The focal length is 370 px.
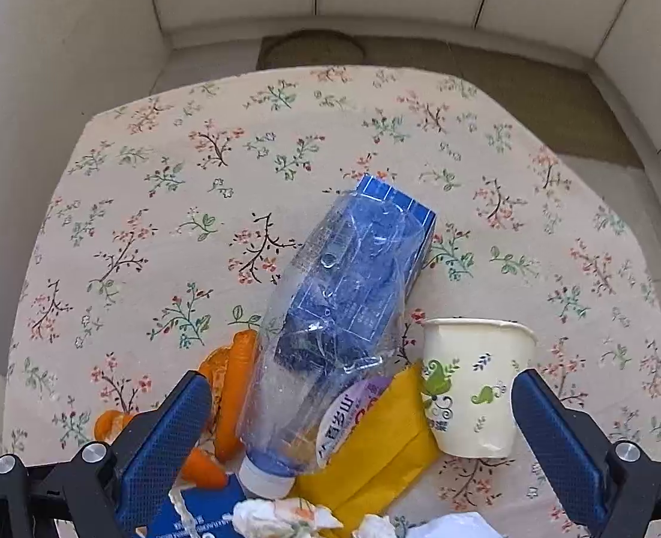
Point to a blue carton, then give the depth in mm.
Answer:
(400, 217), 234 mm

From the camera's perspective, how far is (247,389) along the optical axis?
191 millimetres

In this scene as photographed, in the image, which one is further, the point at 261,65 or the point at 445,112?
the point at 261,65

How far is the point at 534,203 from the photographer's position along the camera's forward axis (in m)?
0.30

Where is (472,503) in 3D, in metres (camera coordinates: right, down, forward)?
(0.091, 0.155, 0.196)

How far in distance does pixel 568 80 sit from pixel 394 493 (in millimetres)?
1120

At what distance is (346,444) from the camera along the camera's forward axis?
0.659ft

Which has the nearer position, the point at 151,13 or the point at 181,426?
the point at 181,426

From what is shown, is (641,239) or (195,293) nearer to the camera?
(195,293)

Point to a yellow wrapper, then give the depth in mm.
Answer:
[382,451], 198 mm

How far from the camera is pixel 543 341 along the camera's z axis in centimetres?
24.2

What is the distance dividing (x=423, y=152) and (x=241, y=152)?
0.16 m

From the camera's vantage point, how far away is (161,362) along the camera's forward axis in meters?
0.24

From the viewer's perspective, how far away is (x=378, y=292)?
0.707ft

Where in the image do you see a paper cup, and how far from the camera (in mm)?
(475, 382), 187 mm

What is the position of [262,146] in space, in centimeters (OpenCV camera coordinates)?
(-5.9, -10.4, 30.2)

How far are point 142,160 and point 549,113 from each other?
0.87 m

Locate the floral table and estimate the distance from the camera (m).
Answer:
(184, 217), 0.279 m

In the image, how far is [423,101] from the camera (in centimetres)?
33.5

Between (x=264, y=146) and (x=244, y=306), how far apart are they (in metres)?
0.14

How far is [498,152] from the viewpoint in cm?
31.7

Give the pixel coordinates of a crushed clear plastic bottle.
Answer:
(331, 325)
